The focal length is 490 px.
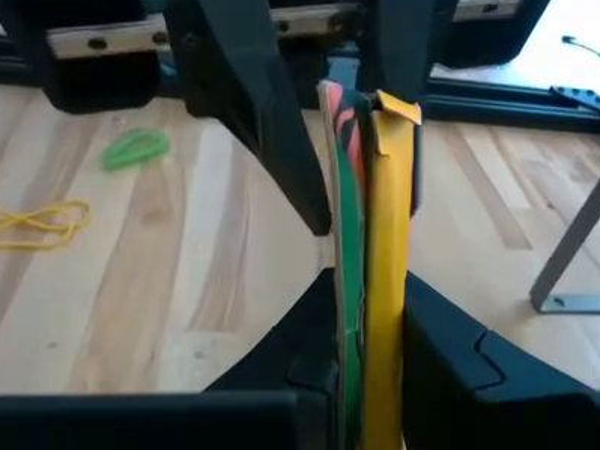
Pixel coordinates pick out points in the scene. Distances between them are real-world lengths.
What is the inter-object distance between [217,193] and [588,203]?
0.832ft

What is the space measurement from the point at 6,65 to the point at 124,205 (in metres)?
0.23

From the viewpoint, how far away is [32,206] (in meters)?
0.35

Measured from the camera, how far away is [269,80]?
0.443 feet

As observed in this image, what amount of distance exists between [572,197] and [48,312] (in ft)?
1.39

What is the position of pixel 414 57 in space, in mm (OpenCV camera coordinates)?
(34, -49, 140)

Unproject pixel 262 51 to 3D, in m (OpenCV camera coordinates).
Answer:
(-0.010, -0.048, 0.136)

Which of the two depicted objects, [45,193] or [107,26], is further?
[45,193]

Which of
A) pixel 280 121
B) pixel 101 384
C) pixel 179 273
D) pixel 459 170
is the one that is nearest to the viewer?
pixel 280 121

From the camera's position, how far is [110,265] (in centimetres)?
31.3

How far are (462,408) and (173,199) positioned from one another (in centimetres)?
32.9

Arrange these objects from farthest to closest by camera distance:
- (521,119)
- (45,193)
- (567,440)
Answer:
(521,119) > (45,193) > (567,440)

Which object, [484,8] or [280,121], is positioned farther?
[484,8]

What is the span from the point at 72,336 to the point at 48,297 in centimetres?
3.4

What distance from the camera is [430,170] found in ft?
1.44

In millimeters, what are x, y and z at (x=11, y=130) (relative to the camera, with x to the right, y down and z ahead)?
(-238, -79, 415)

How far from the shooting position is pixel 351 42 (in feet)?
0.57

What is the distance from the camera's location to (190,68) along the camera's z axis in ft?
0.50

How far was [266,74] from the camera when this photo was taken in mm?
135

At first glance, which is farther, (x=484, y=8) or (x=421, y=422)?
(x=484, y=8)

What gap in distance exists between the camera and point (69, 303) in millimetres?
288

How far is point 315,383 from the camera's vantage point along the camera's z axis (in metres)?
0.06

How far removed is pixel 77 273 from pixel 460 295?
0.804 ft
